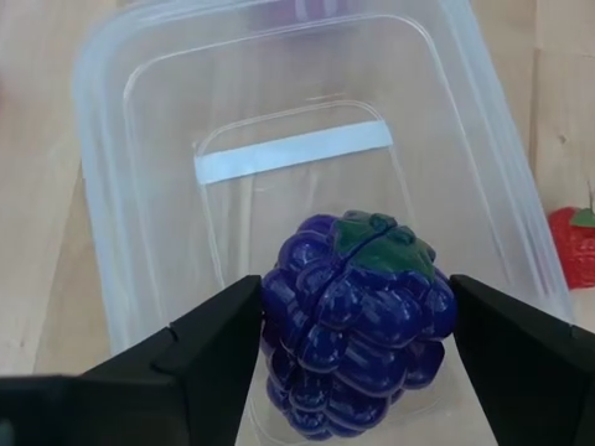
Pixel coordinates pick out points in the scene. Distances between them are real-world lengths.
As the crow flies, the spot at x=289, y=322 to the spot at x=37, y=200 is 0.131 m.
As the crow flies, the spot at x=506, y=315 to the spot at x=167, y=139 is 0.143 m.
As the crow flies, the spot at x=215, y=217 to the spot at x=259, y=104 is 0.052 m.
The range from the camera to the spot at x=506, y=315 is 0.077 m.
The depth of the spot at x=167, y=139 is 0.170 m.
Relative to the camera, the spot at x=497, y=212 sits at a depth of 0.164 m.
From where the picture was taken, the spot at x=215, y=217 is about 0.164 m away.
